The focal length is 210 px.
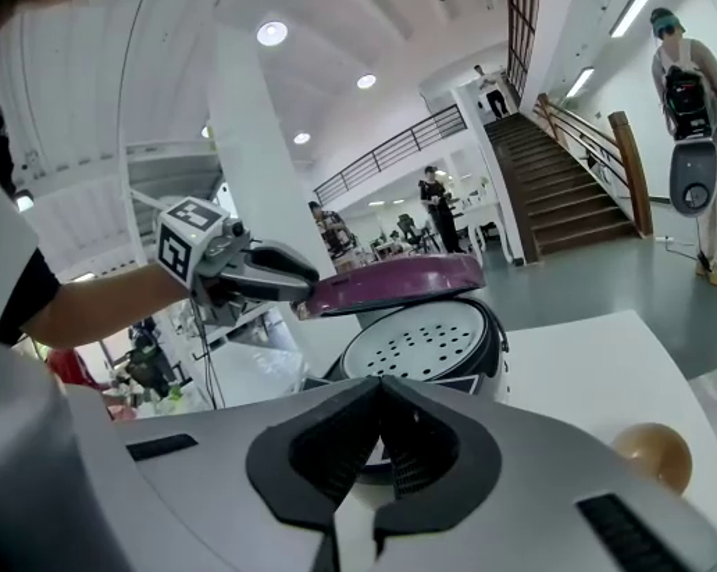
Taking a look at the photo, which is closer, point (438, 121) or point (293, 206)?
point (293, 206)

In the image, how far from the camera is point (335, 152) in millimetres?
6758

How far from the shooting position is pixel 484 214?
209.1 centimetres

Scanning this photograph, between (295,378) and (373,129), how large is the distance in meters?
7.511

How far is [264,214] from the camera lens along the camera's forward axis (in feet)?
2.656

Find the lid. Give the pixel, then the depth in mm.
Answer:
(391,286), 196 mm

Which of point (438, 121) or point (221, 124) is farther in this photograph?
point (438, 121)

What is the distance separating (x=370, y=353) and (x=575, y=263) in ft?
7.414

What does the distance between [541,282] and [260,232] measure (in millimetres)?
2124

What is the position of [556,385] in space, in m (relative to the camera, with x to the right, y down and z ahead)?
(0.364, 0.194, 0.275)

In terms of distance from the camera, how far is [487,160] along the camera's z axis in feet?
5.610

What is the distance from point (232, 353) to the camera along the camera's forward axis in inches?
72.72

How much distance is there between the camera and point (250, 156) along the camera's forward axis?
0.763 meters

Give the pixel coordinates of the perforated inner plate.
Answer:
(420, 338)

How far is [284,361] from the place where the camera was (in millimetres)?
1294

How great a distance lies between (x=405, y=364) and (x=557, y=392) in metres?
0.297

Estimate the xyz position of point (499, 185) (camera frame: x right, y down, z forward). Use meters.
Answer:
(1.439, -1.041, 1.746)

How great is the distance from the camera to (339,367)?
1.067ft

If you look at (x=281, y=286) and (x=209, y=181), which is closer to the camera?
(x=281, y=286)
